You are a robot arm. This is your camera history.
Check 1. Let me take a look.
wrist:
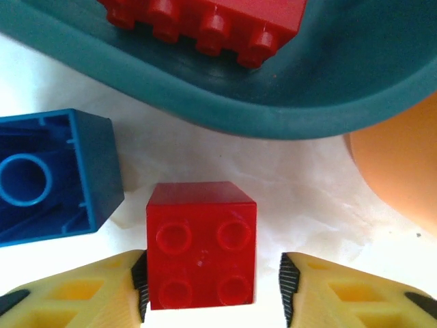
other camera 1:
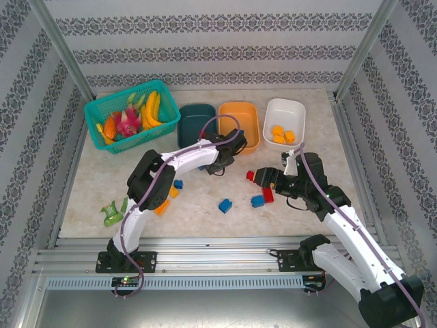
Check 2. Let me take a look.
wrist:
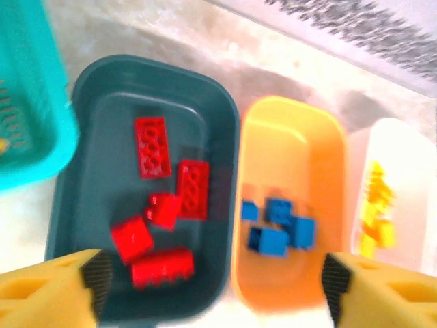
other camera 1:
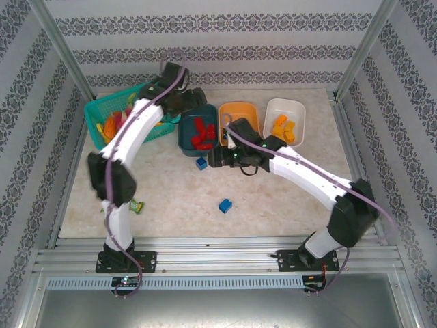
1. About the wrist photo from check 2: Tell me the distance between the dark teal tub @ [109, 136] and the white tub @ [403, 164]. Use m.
0.489 metres.
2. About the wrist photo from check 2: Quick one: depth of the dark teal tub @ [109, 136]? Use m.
0.294 metres.
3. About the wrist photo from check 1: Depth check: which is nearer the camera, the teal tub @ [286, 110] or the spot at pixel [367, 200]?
The teal tub @ [286, 110].
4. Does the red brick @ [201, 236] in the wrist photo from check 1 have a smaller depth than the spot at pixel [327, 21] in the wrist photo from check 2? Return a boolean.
True
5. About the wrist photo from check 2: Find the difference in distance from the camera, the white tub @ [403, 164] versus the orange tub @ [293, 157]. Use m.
0.078 metres.
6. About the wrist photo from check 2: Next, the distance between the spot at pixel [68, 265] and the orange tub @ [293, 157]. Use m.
0.362 metres.
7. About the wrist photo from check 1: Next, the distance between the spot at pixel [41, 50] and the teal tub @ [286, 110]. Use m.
0.040 metres.
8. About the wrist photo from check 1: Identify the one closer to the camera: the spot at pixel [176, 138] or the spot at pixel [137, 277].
The spot at pixel [137, 277].
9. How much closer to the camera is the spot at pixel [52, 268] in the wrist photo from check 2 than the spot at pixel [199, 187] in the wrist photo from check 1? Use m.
0.024 metres.
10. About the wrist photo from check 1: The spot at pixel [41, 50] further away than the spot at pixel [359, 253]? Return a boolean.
False
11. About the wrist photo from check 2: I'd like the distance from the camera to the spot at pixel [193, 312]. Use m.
0.252 metres.
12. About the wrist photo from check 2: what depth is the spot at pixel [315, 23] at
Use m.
0.396 metres.
